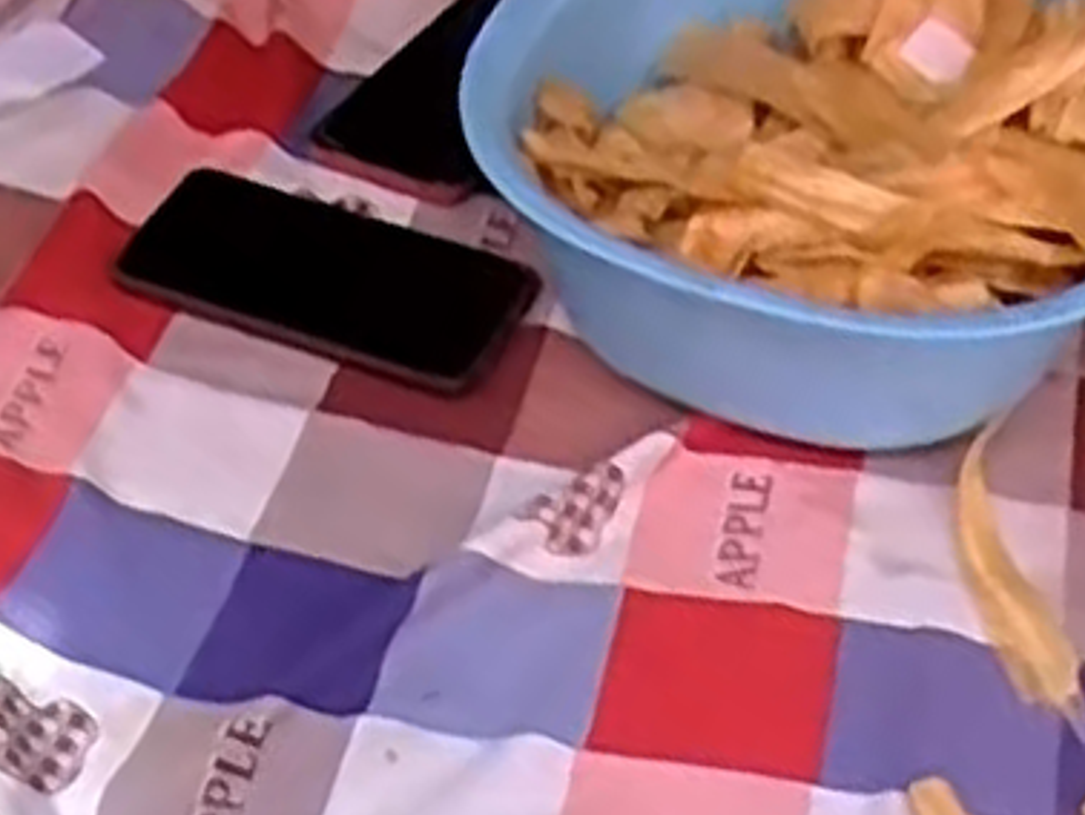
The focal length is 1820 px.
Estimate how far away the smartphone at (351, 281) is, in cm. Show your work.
Edges: (142, 222), (515, 333)
Actual size across the line of sight ≈ 16.3 cm
Size in pixels = √((515 - 142)² + (333 - 222)²) = 389 px
Depth = focal length · actual size / size in pixels = 1820 · 16.3 / 389 = 76.3 cm
